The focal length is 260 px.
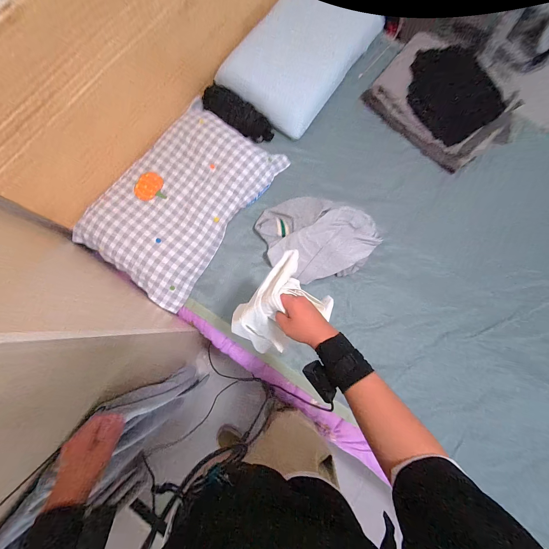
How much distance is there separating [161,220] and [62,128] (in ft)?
1.140

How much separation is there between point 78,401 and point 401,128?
4.709ft

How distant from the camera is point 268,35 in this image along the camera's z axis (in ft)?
3.252

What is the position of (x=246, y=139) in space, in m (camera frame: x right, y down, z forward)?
(-0.109, -0.521, 1.005)

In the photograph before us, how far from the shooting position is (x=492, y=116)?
1000 millimetres

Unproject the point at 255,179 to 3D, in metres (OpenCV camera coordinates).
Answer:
(-0.072, -0.364, 1.001)

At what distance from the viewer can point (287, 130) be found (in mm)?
1100

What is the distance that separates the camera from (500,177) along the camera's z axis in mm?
1089

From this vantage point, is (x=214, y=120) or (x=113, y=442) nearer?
(x=113, y=442)

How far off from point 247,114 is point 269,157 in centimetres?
19.1

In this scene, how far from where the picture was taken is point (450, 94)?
1.024 meters

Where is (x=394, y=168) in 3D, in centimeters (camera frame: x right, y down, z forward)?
(52.8, -46.3, 114.3)

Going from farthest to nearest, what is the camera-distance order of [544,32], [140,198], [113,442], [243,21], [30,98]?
[544,32] → [243,21] → [140,198] → [30,98] → [113,442]

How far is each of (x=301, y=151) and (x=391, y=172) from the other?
402mm

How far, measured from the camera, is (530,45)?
1.254m

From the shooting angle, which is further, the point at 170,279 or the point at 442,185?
the point at 442,185

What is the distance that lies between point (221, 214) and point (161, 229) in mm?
214

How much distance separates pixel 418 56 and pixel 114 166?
125.5cm

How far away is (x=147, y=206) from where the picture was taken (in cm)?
92.0

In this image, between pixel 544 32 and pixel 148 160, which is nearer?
pixel 148 160

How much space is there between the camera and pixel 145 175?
0.941 m

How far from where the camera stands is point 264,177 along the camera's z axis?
1.020m

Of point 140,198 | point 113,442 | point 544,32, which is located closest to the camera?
point 113,442
